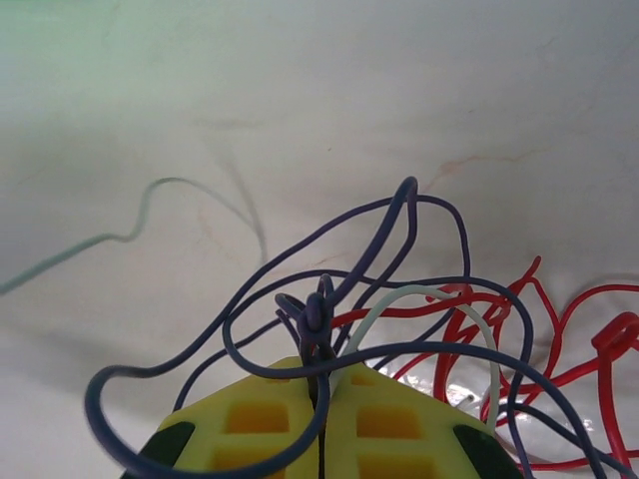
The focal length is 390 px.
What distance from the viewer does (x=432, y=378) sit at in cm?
14.9

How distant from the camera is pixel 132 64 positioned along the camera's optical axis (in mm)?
180

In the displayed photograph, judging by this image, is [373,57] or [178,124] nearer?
[373,57]

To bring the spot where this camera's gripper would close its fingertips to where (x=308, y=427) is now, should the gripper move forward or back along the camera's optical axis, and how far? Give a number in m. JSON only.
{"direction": "back", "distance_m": 0.034}

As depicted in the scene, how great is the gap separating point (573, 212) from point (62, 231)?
240 mm

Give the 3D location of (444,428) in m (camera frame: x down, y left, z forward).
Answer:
(0.030, -0.020, 0.062)

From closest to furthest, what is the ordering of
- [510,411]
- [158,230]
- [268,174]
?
[510,411] → [268,174] → [158,230]

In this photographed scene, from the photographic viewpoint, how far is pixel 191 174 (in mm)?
177

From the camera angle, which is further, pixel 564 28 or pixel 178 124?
pixel 178 124

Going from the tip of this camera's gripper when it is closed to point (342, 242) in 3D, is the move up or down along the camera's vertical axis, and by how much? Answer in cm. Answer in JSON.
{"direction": "up", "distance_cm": 3.2}

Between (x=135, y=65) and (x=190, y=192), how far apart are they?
6.4 centimetres

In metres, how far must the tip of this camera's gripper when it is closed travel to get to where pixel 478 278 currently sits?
0.07

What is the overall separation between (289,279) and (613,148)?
12.1 centimetres

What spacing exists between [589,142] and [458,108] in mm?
41

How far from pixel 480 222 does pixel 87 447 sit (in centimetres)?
25.6

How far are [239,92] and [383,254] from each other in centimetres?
8.9

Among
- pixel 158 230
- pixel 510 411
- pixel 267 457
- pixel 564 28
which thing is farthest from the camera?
pixel 158 230

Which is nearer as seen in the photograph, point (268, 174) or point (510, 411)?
point (510, 411)

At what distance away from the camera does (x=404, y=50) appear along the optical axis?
13.5 cm

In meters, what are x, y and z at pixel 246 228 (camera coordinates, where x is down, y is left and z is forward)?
(-0.005, 0.031, 0.170)

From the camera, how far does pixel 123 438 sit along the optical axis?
0.22 m

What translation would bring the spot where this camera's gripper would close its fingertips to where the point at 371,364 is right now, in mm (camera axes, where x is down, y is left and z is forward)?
(17, -20, 63)

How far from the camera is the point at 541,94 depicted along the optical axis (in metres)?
0.12

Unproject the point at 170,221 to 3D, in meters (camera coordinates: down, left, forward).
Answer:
(-0.009, 0.070, 0.185)

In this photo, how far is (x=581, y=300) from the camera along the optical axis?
12.6 centimetres

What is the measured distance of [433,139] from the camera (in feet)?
0.45

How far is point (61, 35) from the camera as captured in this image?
7.61 inches
